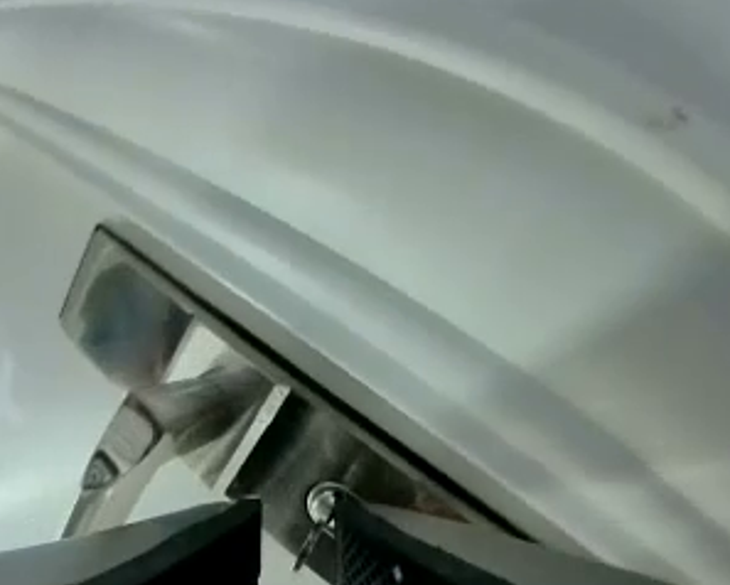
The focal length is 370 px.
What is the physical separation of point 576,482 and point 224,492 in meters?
0.14

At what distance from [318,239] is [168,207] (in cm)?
6.9

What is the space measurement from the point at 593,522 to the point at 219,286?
167mm

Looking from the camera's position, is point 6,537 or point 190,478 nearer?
point 190,478

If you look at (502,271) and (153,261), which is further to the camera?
(153,261)

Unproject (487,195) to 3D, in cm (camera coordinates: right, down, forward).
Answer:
(3.3, -2.6, 10.1)

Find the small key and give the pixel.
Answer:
[323,510]

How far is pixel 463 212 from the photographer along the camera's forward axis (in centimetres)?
10.3

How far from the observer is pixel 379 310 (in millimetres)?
114

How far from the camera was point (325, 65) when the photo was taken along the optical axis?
10.6 centimetres

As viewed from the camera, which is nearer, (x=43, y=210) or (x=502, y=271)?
(x=502, y=271)

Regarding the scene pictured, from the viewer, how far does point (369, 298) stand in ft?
0.38

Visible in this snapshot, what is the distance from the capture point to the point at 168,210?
13.5cm

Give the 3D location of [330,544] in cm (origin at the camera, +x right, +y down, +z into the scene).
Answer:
(-1.0, 10.4, 13.4)

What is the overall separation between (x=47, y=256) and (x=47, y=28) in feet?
0.49

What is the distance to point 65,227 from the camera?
0.19m

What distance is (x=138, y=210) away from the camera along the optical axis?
0.462 ft

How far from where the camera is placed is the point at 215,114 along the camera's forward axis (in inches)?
4.80
